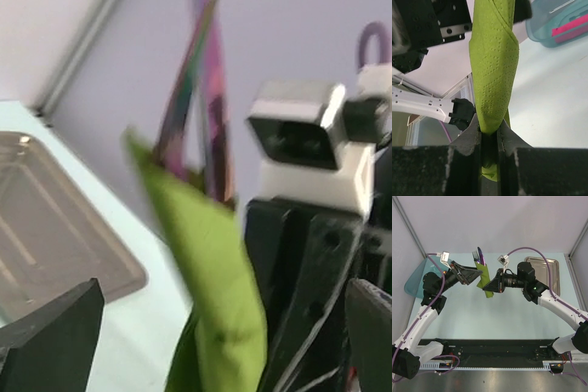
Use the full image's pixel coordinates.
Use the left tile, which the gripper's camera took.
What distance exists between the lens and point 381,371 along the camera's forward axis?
110 mm

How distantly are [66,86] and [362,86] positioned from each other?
2.751 ft

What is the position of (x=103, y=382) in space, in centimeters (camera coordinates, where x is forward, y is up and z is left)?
(57.2, -23.0, 11.3)

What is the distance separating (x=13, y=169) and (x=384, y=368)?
0.741m

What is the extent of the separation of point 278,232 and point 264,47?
0.650m

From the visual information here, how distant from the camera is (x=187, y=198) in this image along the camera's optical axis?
134 millimetres

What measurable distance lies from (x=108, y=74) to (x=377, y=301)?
88.1 cm

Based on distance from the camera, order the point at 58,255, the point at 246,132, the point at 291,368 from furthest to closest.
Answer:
the point at 246,132 → the point at 58,255 → the point at 291,368

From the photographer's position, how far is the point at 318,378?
22.2cm

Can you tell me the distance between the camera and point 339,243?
0.690 ft

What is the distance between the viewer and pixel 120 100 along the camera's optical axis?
3.066ft

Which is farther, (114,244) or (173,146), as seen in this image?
(114,244)

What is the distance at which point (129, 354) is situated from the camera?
0.629 meters

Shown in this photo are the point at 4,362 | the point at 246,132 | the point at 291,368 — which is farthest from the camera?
the point at 246,132

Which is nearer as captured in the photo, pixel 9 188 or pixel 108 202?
pixel 9 188

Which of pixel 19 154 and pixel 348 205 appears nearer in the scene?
pixel 348 205

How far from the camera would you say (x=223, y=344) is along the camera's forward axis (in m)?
0.156

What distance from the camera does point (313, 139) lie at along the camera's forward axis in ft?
0.684

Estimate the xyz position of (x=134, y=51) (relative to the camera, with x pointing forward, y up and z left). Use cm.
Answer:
(90.4, 26.4, 11.2)

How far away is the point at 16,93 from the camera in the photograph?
2.974 ft

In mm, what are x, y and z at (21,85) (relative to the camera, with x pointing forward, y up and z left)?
(904, 200, 318)

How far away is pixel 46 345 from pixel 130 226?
2.464 feet

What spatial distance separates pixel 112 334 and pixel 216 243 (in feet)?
1.762
